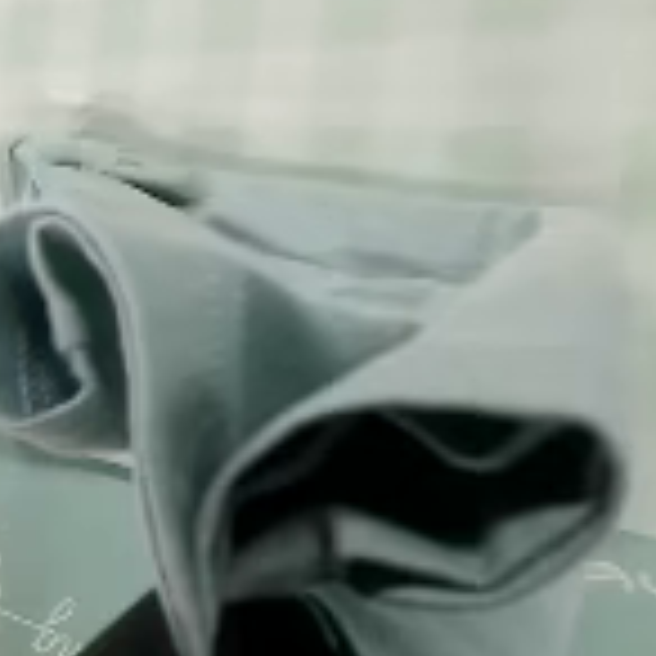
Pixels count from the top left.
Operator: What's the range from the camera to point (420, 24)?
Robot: 19 in
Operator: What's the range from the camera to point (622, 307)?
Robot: 16 in
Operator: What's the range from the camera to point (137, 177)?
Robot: 22 in
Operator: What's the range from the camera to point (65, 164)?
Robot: 23 in
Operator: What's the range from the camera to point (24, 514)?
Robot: 23 in
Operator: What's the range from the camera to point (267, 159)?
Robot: 20 in
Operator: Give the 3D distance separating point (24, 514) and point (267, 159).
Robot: 10 in
